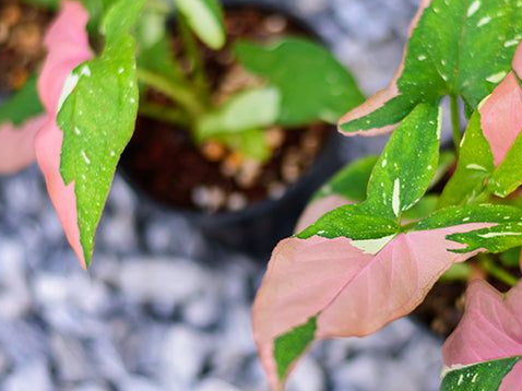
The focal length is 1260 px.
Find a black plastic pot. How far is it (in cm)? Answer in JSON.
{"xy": [259, 214], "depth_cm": 56.2}
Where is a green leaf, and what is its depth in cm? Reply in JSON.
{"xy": [98, 129], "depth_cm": 41.7}
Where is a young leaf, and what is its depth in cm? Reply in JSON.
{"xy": [367, 273], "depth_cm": 40.2}
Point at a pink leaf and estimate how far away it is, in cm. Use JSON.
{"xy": [52, 95], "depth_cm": 44.3}
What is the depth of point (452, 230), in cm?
39.9
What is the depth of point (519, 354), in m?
0.404
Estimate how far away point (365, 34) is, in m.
0.639
